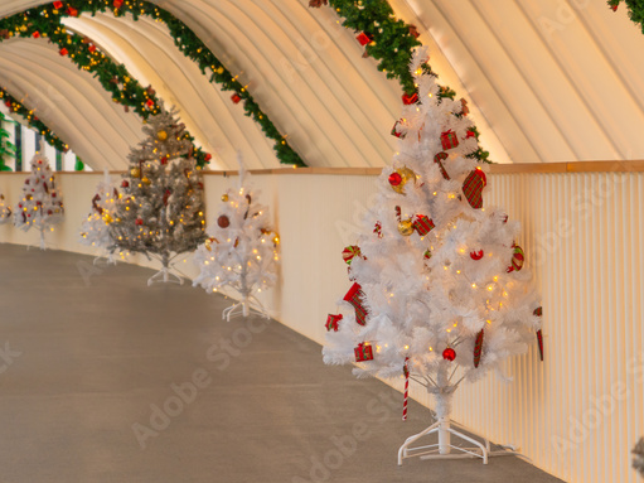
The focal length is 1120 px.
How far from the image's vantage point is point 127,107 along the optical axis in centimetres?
1835

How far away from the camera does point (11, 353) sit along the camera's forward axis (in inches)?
391

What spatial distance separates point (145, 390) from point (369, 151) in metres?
6.20

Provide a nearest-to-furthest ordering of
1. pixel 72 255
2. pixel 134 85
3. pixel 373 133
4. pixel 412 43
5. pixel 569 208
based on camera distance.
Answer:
pixel 569 208
pixel 412 43
pixel 373 133
pixel 134 85
pixel 72 255

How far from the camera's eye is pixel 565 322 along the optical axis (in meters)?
5.58

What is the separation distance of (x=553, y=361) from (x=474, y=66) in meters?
4.98

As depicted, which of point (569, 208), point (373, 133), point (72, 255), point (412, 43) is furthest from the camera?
point (72, 255)

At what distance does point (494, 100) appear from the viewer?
404 inches

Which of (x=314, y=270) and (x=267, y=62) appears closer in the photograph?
(x=314, y=270)

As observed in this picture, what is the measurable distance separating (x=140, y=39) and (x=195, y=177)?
327 cm

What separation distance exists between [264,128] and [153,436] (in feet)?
28.4

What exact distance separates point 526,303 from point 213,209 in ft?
36.0

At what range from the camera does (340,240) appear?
387 inches

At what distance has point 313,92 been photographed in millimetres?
13551

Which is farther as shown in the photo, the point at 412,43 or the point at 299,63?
the point at 299,63

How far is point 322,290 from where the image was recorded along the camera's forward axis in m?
10.5

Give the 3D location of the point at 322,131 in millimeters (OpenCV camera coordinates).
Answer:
(-2, -1397, 14280)

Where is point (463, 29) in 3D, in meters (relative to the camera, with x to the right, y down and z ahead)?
(1.24, -1.86, 9.90)

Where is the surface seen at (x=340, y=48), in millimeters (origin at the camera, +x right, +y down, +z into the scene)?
(202, -2070, 12024)

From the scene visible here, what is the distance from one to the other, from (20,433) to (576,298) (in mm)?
3388

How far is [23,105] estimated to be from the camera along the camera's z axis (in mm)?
24190

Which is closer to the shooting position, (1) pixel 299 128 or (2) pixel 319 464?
(2) pixel 319 464

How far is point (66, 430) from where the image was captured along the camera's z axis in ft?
22.2
